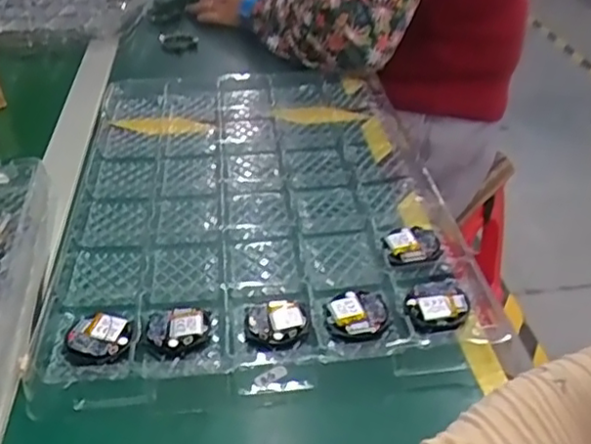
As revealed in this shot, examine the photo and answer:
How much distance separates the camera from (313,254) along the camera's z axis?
0.498 meters

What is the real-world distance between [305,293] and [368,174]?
6.75 inches

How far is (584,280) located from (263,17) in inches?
48.66

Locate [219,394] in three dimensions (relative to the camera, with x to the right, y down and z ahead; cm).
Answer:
(-4.5, 10.2, 37.8)

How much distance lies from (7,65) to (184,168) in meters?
0.465

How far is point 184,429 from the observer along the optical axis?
0.373 meters

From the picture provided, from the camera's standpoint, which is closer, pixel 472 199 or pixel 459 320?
pixel 459 320

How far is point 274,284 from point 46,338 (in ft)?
0.519

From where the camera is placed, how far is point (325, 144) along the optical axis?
619mm

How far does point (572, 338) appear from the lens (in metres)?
1.659

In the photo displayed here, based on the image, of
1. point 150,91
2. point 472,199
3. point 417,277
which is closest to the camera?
point 417,277

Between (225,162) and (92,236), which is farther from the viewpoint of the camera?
(225,162)

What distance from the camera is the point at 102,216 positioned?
1.763 feet

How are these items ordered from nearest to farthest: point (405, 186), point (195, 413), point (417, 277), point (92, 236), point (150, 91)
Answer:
point (195, 413) < point (417, 277) < point (92, 236) < point (405, 186) < point (150, 91)

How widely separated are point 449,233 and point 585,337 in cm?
132.4

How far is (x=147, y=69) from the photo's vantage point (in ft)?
2.868

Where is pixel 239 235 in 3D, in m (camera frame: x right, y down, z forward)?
(-0.045, 0.011, 0.514)

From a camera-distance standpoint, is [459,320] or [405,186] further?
[405,186]

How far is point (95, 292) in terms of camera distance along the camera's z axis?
1.508ft

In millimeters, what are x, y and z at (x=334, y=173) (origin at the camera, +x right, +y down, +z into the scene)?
(36, -44, 581)

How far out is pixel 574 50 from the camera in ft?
8.150

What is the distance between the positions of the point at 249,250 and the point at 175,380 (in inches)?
5.85

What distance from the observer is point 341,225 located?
0.518m
